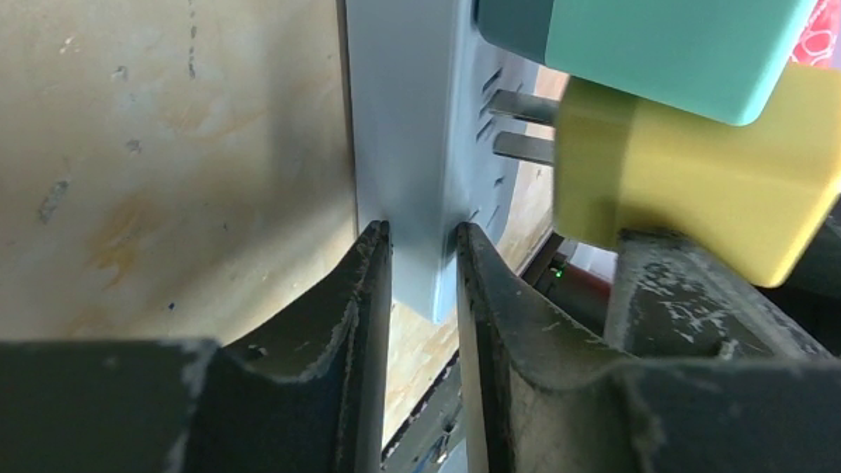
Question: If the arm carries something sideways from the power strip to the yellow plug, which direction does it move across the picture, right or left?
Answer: Right

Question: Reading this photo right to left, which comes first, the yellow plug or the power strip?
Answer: The yellow plug

